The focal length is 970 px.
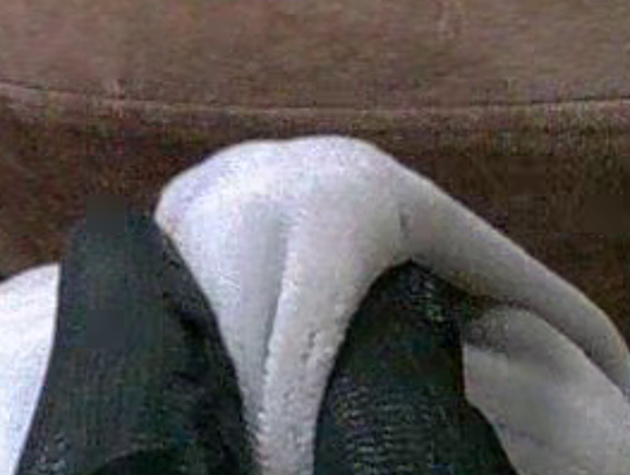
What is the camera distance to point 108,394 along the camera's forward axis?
0.064 metres

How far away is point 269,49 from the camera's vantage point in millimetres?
253

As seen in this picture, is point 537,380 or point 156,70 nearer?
point 537,380

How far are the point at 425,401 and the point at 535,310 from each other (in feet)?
0.134

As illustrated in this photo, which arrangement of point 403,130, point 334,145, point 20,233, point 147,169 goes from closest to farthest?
point 334,145, point 403,130, point 147,169, point 20,233

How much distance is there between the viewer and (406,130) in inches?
9.69

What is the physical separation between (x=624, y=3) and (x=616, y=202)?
0.167ft

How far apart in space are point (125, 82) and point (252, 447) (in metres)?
0.224

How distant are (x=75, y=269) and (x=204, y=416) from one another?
0.070 ft

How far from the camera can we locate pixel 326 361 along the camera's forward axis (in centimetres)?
6.9

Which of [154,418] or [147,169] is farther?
[147,169]

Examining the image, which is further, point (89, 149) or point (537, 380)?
point (89, 149)

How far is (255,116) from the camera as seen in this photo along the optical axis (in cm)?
26.6

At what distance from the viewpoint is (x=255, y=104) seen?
259 millimetres

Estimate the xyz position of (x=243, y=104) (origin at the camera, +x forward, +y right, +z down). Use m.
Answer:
(0.261, -0.019, -0.036)

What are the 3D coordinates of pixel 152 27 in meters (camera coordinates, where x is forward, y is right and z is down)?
(0.269, -0.046, -0.059)

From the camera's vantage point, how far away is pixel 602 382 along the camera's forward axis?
105mm

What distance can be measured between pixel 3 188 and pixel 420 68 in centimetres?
18.5

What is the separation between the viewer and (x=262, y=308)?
0.071 metres

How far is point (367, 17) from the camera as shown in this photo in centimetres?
24.4

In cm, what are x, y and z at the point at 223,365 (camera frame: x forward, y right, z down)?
(6.9, -0.6, 0.9)

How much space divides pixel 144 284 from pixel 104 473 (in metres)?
0.017

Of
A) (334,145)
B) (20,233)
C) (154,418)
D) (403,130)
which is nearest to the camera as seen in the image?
(154,418)
